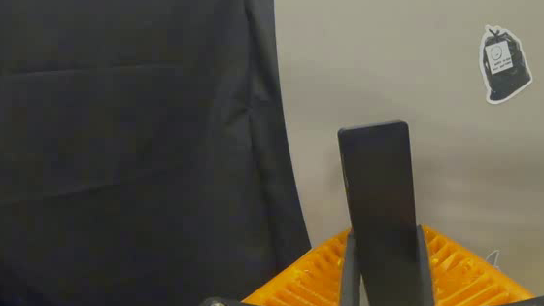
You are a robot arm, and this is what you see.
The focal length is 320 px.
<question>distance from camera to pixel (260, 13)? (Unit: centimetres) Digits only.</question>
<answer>110.8</answer>
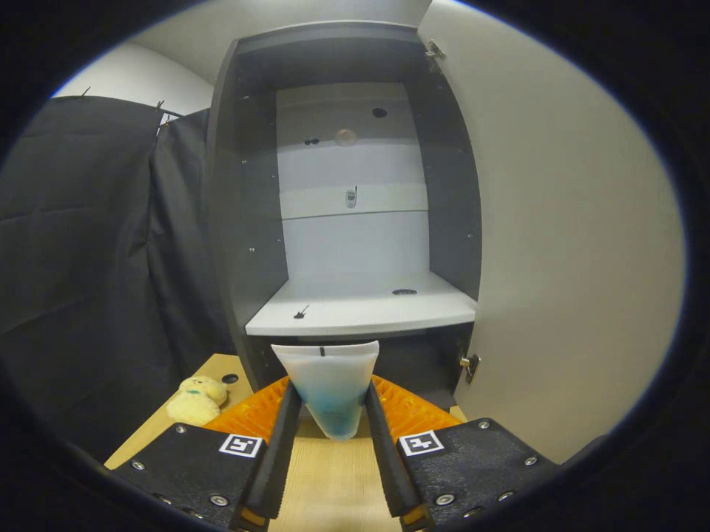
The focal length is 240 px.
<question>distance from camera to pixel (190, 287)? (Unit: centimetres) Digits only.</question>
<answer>74.0</answer>
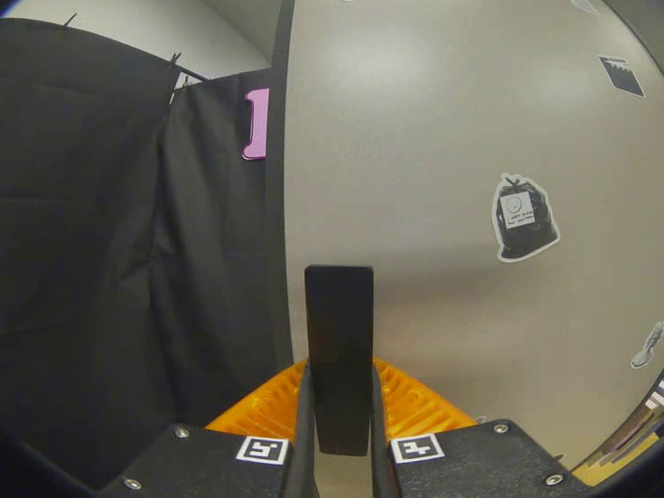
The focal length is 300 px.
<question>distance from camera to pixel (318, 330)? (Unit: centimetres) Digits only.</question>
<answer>13.2</answer>
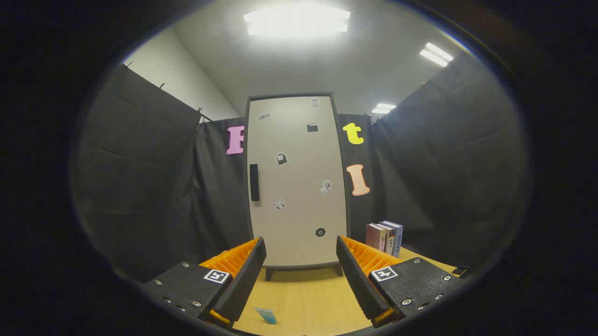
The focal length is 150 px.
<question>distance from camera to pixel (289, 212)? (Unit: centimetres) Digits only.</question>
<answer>50.3</answer>
